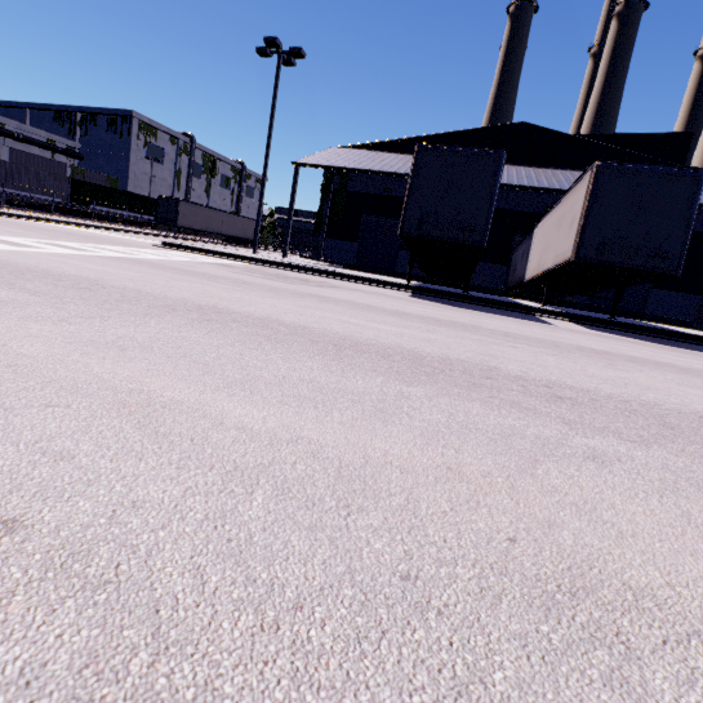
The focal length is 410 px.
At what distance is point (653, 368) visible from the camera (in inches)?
246

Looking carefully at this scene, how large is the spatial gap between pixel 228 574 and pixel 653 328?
1567cm

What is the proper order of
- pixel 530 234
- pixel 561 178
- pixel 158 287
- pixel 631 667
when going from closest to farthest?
1. pixel 631 667
2. pixel 158 287
3. pixel 530 234
4. pixel 561 178

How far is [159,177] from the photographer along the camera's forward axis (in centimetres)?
6175

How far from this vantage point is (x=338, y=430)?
2.05 m

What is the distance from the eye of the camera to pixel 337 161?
77.3 ft

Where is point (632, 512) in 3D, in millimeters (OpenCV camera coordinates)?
(1148, 654, 1810)

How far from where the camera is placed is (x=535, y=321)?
443 inches

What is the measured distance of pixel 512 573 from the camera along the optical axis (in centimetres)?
129

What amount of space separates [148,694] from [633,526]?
1725mm

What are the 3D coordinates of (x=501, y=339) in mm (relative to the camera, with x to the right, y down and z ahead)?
(2258, -198, 6428)

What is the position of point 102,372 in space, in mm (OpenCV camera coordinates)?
(-1375, 110, 2208)

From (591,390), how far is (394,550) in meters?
3.46

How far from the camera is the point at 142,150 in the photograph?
2257 inches

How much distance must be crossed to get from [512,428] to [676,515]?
0.83 m

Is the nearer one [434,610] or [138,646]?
[138,646]

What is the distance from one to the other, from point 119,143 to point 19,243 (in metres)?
60.4

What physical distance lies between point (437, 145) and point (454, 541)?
43.0 ft

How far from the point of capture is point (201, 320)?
3981 mm

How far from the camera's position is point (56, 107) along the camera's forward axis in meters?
55.9

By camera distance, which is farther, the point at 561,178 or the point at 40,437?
the point at 561,178

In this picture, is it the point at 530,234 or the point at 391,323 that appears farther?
the point at 530,234

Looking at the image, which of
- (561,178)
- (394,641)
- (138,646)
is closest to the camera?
(138,646)
